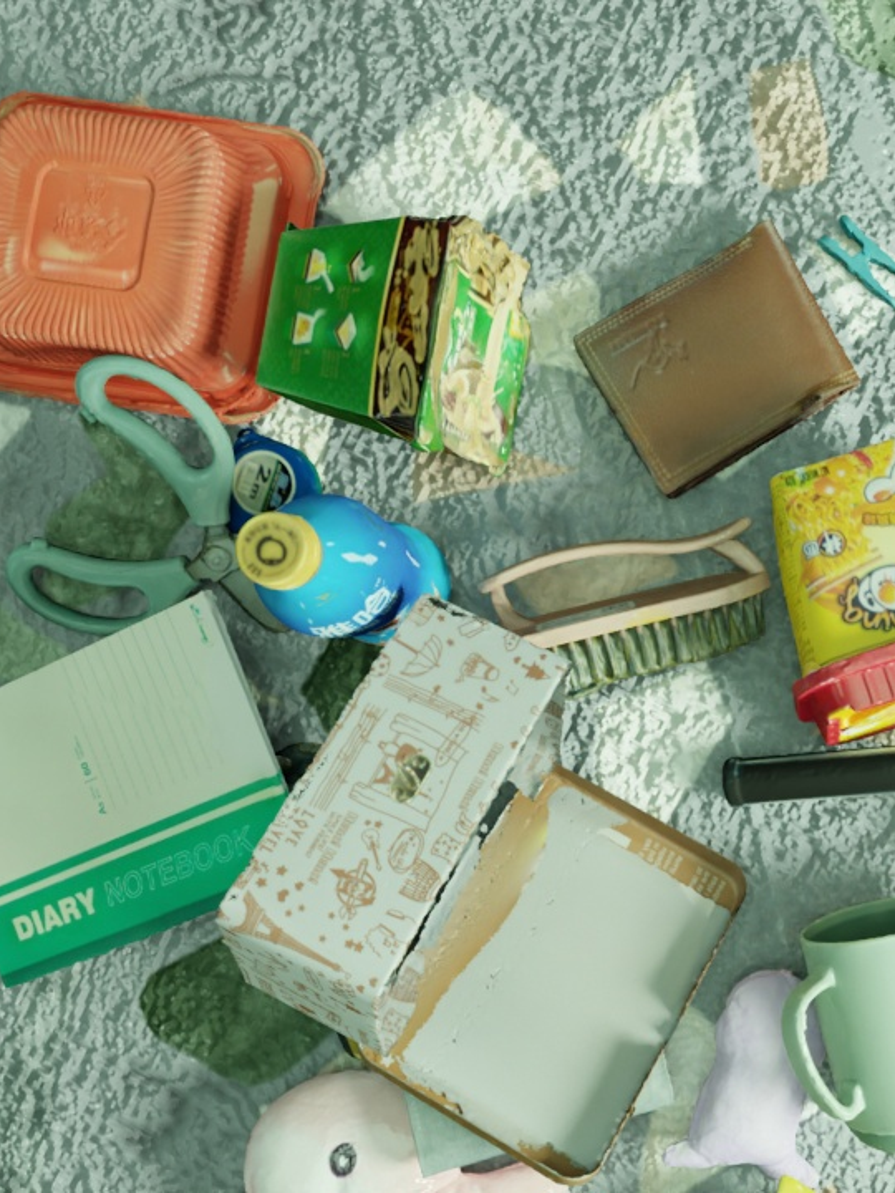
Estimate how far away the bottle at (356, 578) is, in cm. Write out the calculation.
Opposite edges: (238, 570), (449, 570)
Physical size across the view ≈ 9.7 cm
Size in pixels = 449 - 238 = 211 px
Focal length ≈ 1520 px
Distance from the camera = focal length × physical size / size in pixels = 1520 × 9.7 / 211 = 69.9 cm
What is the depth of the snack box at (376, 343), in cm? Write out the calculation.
Opposite edges: (261, 339), (530, 339)
Physical size across the view ≈ 13.6 cm
Size in pixels = 530 - 261 = 269 px
Distance from the camera = focal length × physical size / size in pixels = 1520 × 13.6 / 269 = 76.8 cm
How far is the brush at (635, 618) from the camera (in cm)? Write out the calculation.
Opposite edges: (509, 631), (764, 565)
Physical size across the view ≈ 13.3 cm
Size in pixels = √((764 - 509)² + (631 - 565)²) = 263 px
Distance from the camera = focal length × physical size / size in pixels = 1520 × 13.3 / 263 = 76.9 cm
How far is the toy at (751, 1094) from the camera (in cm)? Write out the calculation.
Opposite edges: (773, 970), (773, 1178)
Physical size across the view ≈ 10.5 cm
Size in pixels = 1178 - 970 = 208 px
Distance from the camera = focal length × physical size / size in pixels = 1520 × 10.5 / 208 = 76.7 cm
